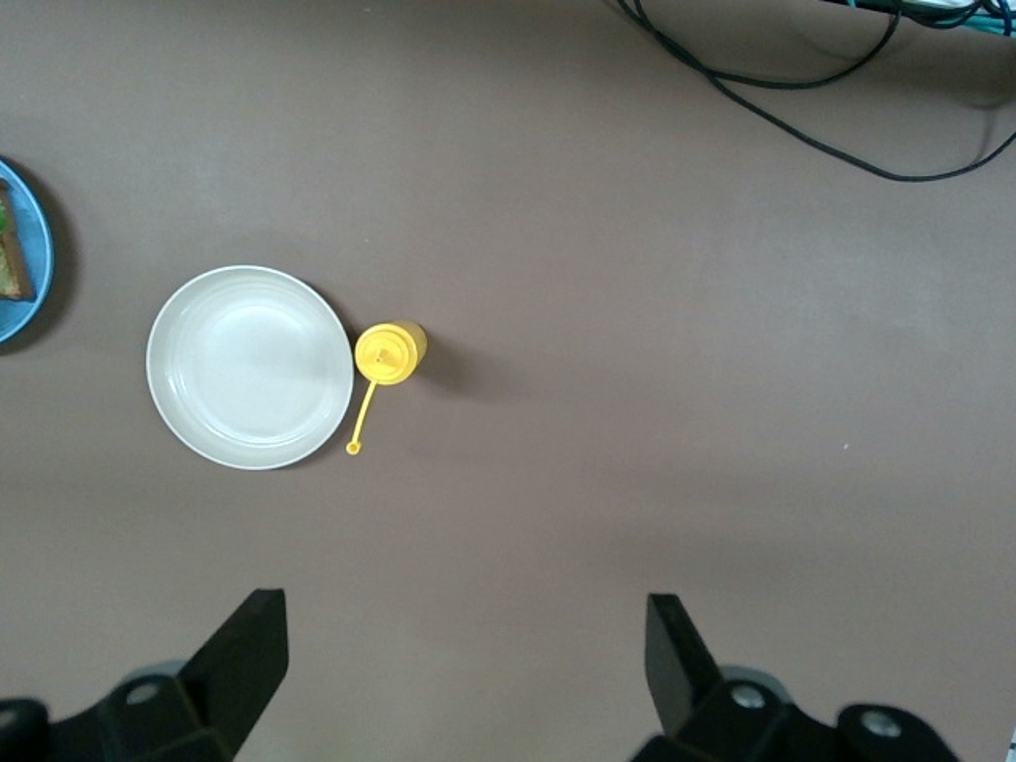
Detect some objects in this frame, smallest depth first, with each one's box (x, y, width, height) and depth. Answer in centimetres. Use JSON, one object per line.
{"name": "yellow squeeze bottle", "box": [346, 321, 81, 135], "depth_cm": 46.3}
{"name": "bread slice", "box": [0, 179, 33, 121], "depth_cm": 57.8}
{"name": "blue plate", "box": [0, 162, 54, 181], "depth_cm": 58.1}
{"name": "white plate", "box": [146, 265, 208, 205], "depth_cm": 60.7}

